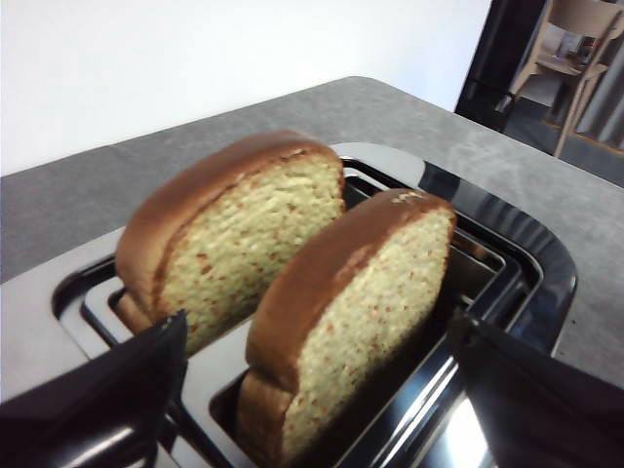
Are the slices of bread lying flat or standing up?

Standing upright

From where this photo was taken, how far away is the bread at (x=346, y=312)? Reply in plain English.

In camera coordinates, the bread at (x=346, y=312) has a depth of 12.7 centimeters.

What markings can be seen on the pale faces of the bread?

The pale faces are dotted with small reddish-brown specks.

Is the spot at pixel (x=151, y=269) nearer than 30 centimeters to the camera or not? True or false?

True

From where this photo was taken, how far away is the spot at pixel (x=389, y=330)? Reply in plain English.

The range from the camera to the spot at pixel (x=389, y=330) is 15.7 centimeters.

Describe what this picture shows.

Two slices of bread with brown crusts sit in the slots of a shiny black and silver toaster on a grey surface, with a wooden chair in the background.

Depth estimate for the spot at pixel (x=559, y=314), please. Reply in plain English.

The spot at pixel (x=559, y=314) has a depth from the camera of 18.2 centimeters.

